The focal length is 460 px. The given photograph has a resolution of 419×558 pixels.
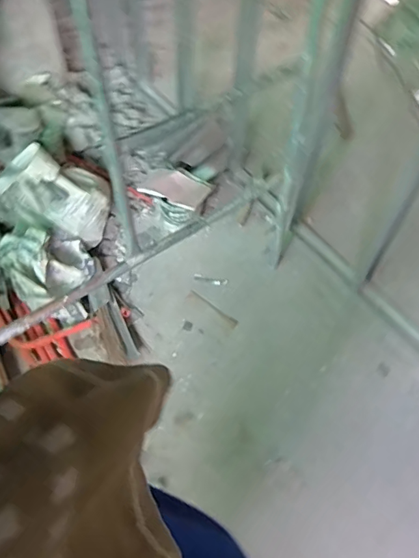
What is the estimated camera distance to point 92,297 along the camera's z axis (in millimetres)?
1672

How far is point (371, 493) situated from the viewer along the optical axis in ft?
4.762

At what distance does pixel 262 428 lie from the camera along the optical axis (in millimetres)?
1564

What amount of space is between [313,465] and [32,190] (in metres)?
1.401

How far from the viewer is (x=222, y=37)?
8.632 feet

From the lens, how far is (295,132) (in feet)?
4.559

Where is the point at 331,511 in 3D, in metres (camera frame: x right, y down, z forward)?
(0.379, 0.722, 1.437)

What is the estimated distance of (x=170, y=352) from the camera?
64.67 inches

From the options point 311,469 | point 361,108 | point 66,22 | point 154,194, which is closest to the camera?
point 311,469

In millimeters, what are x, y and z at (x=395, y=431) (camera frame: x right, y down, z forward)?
(618, 506, 1535)

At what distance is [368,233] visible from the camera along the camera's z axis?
65.88 inches

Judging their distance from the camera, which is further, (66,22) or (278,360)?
(66,22)

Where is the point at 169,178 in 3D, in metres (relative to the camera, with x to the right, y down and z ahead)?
(-0.161, -0.406, 1.874)

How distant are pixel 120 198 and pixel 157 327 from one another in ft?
2.339

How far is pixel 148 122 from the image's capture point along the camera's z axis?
224.0 centimetres

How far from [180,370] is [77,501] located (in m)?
1.417

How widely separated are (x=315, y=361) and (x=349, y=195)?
0.888 meters

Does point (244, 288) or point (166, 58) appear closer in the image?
point (244, 288)

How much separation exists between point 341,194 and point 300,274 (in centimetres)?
58.9

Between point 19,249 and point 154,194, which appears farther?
point 154,194

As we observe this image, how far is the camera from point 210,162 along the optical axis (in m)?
2.108

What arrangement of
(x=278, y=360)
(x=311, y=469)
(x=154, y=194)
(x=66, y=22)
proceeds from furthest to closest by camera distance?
(x=66, y=22), (x=154, y=194), (x=278, y=360), (x=311, y=469)

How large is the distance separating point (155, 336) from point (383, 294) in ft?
3.257
